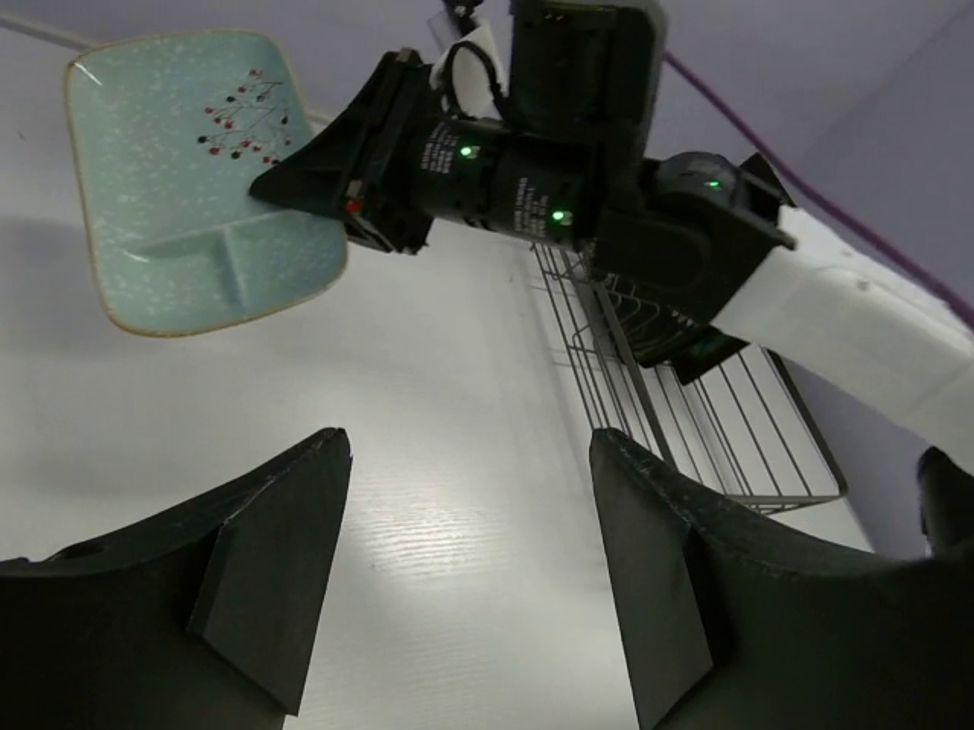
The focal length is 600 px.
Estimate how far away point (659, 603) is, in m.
0.092
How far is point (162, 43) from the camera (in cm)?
37.8
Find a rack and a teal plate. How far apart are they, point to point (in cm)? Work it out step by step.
Rack: pixel (735, 429), depth ≈ 75.1 cm
Teal plate: pixel (180, 117), depth ≈ 36.7 cm
Offset in the image plane ≈ 55.3 cm
Depth offset = 75.1 - 36.7 = 38.4 cm
Distance = √(offset in the image plane² + depth offset²) = √(55.3² + 38.4²) = 67.3 cm
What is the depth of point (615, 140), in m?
0.275
